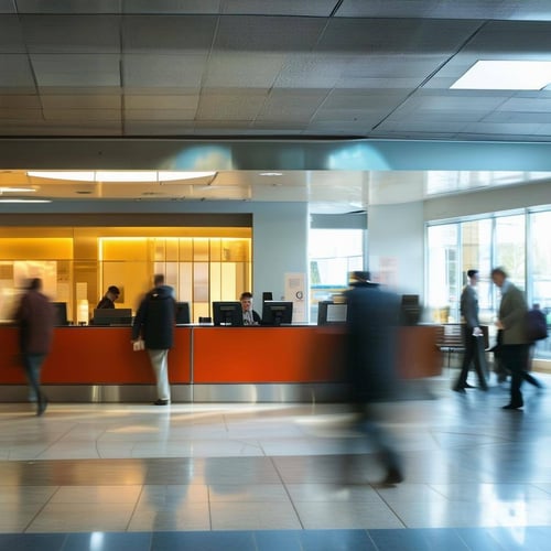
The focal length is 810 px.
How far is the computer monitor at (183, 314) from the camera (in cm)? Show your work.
Edge pixels: (183, 301), (183, 324)
Physical size ≈ 37.0 cm
Size in pixels = 324 - 301 = 23 px
Distance from the camera = focal length × physical size / size in pixels = 810 × 37.0 / 23 = 1303.0 cm
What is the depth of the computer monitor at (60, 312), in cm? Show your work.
Edge pixels: (60, 301), (62, 326)
Physical size ≈ 40.2 cm
Size in pixels = √((62 - 60)² + (326 - 301)²) = 25 px
Distance from the camera = focal length × physical size / size in pixels = 810 × 40.2 / 25 = 1302.5 cm
